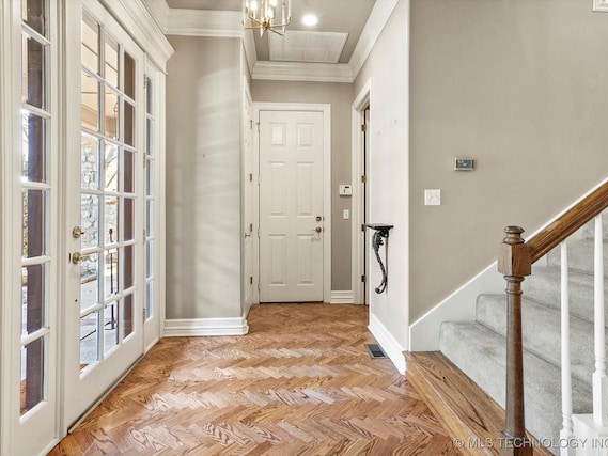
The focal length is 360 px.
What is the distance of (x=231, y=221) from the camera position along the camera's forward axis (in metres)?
3.18

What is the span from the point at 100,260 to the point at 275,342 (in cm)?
153

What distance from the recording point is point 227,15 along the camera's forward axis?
3.07 meters

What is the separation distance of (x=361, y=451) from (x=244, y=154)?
8.43ft

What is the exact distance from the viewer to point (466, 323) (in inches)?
93.5

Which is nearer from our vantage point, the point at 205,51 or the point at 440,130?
the point at 440,130

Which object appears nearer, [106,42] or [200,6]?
[106,42]

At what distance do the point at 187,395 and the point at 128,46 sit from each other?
231 centimetres

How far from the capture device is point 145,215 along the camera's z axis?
2832mm

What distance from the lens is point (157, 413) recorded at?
6.43 feet

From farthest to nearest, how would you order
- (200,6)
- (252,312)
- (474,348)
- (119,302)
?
(252,312) > (200,6) > (119,302) > (474,348)

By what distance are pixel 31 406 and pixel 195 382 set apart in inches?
36.4

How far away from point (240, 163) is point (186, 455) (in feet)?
7.39

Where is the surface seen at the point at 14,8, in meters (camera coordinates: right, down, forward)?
(-1.09, -0.83, 1.36)

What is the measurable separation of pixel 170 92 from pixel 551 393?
10.8 ft

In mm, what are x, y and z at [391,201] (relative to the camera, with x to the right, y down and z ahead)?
(672, -205, 2763)

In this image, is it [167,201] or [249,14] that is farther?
[167,201]

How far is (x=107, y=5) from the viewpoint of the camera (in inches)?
84.9

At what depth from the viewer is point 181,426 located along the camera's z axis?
1.84 m

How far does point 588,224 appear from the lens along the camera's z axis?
7.92 feet

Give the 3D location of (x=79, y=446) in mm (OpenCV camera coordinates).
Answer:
(-1040, 1015, 1679)

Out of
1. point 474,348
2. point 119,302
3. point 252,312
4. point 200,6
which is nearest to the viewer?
point 474,348

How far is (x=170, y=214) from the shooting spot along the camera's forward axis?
3.15 m
